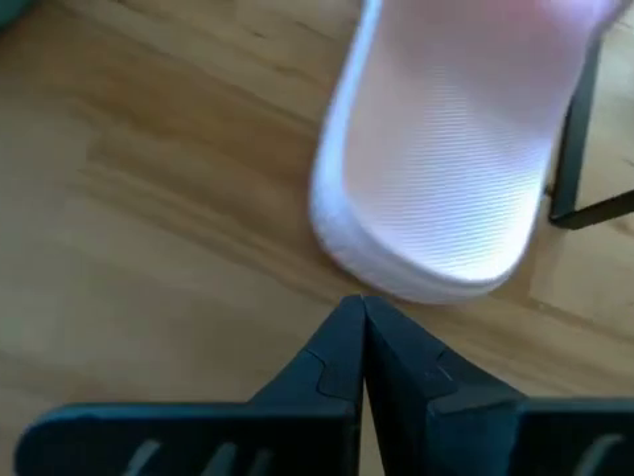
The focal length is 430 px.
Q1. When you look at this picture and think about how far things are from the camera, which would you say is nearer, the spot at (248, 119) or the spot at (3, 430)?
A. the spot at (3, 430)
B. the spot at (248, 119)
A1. A.

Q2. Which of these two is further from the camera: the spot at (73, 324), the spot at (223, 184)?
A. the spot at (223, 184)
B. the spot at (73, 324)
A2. A.

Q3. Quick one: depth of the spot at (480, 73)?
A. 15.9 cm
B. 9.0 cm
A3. A.

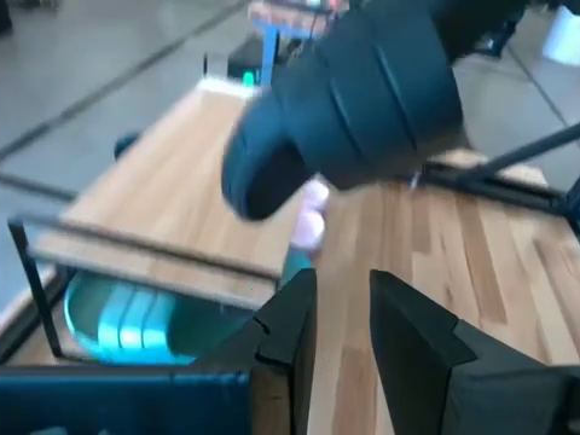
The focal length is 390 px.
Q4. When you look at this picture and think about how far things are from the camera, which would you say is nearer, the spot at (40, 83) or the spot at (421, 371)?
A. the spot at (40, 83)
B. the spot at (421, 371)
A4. B.

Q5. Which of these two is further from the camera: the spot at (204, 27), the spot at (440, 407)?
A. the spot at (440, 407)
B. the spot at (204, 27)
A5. B.

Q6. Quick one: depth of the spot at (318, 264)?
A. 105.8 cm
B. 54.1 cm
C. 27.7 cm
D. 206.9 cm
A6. B.

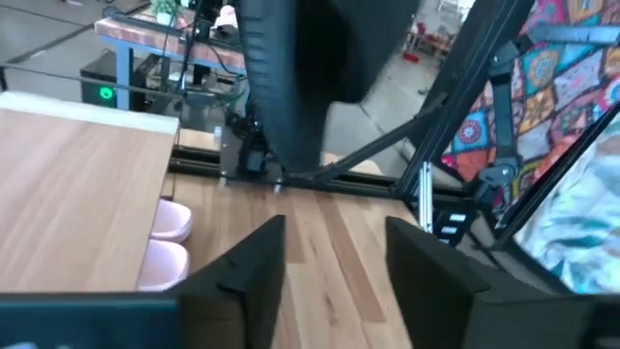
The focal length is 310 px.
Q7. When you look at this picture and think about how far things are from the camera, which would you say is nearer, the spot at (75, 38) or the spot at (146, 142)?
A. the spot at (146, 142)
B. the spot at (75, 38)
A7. A.

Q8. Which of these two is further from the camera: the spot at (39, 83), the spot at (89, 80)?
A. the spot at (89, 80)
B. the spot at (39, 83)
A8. B.

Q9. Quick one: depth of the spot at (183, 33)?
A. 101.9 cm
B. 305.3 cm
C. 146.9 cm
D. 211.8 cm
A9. C.

